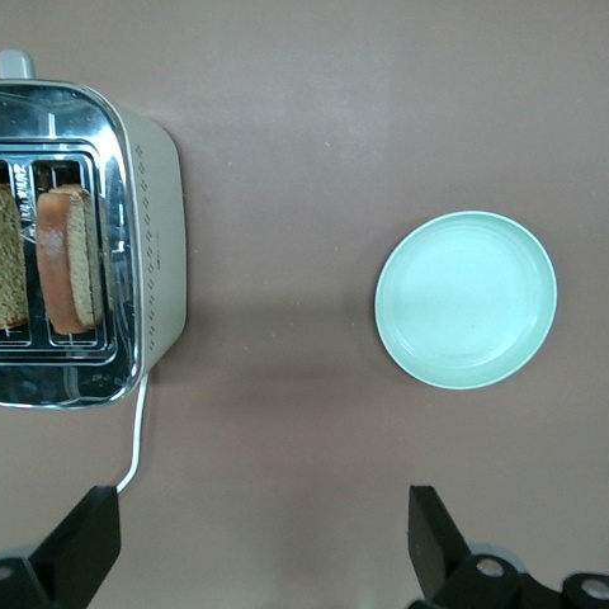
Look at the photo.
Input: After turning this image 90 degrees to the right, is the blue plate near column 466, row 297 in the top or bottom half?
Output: bottom
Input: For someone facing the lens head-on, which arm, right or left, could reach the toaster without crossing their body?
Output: right
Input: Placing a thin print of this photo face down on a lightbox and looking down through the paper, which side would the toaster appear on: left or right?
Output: right
